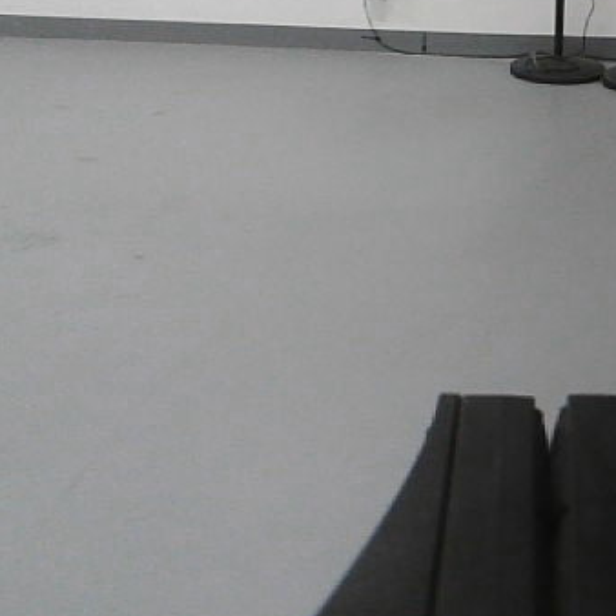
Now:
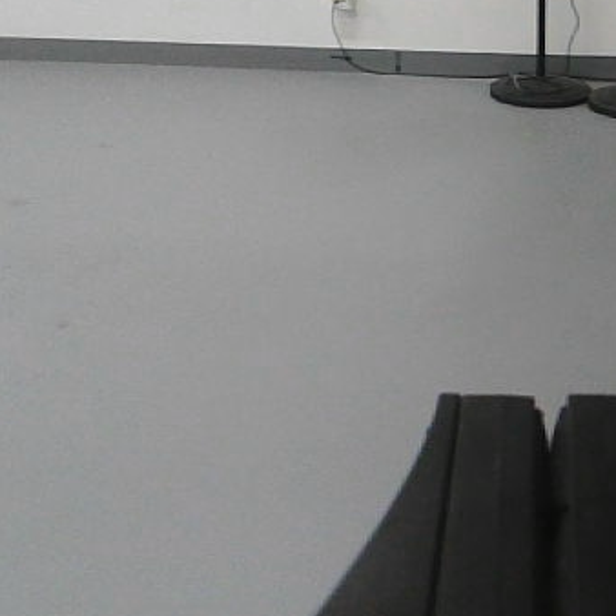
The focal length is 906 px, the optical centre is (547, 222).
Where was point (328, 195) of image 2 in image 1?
[365, 155]
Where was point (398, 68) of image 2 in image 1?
[424, 48]
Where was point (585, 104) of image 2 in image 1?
[600, 81]
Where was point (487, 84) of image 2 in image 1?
[508, 63]
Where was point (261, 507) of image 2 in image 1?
[321, 391]
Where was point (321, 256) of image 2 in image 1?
[361, 204]
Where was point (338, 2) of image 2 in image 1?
out of view
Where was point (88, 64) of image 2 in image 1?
[138, 42]
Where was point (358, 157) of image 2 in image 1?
[390, 124]
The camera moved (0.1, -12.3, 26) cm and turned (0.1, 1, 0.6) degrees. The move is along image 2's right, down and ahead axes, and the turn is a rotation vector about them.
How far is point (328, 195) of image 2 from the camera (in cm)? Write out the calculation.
Same point in image 1: (365, 155)
Lens distortion: small
Without the rotation = (365, 155) rotated by (-0.1, -1, -0.6) degrees = (348, 158)
Parallax in y = 158 - 195 = -37 px
Pixels from centre = 158 - 222 = -64 px
Depth = (focal length · move down - pixels from centre · move ahead) / parallax = (906 · (-12.3) - (-64) · 26) / (-37) = (-11143.8 - (-1664)) / (-37) = -9479.8 / (-37) = 256.2 cm
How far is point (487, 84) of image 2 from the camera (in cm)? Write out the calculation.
Same point in image 1: (508, 63)
Lens distortion: small
Without the rotation = (508, 63) rotated by (-0.1, -1, -0.6) degrees = (491, 65)
Parallax in y = 65 - 84 = -19 px
Pixels from centre = 65 - 222 = -157 px
Depth = (focal length · move down - pixels from centre · move ahead) / parallax = (906 · (-12.3) - (-157) · 26) / (-19) = (-11143.8 - (-4082)) / (-19) = -7061.8 / (-19) = 371.7 cm
